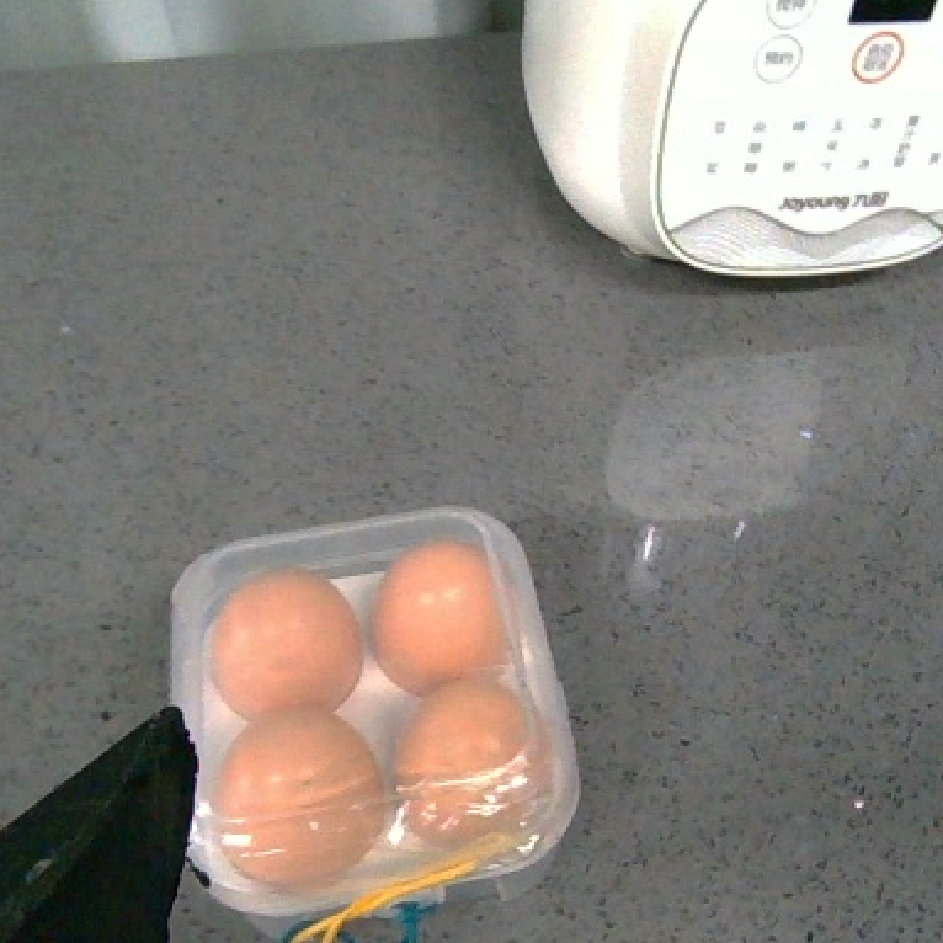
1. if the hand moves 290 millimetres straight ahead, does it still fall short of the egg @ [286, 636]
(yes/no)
No
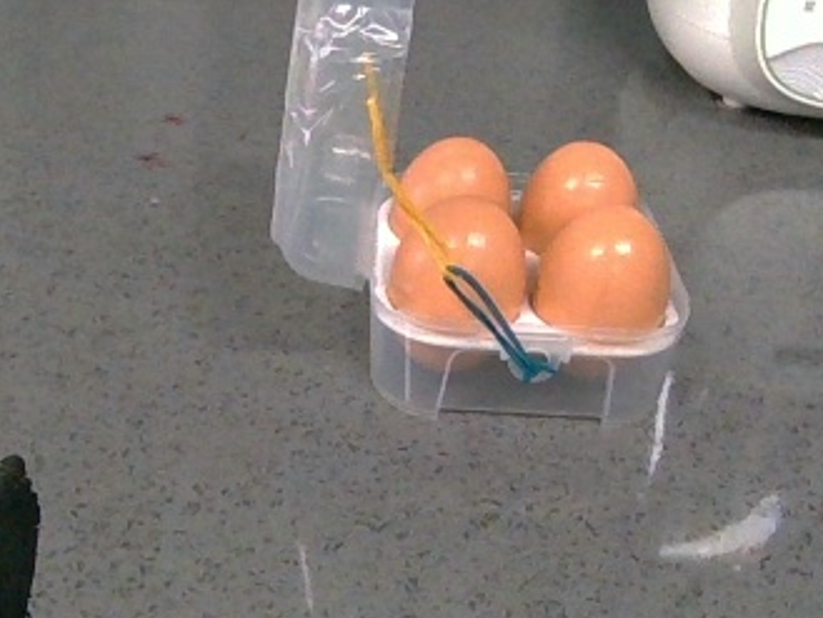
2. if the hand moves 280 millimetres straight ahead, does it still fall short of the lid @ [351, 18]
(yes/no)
No
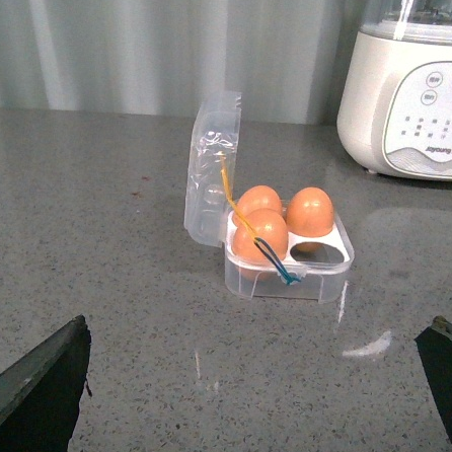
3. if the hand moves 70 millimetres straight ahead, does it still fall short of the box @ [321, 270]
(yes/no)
Yes
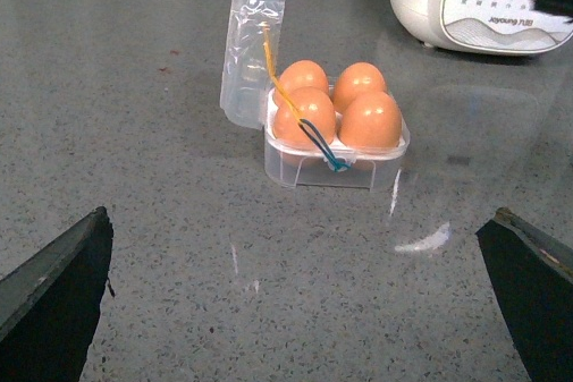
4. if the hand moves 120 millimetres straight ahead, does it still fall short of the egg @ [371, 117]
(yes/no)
Yes
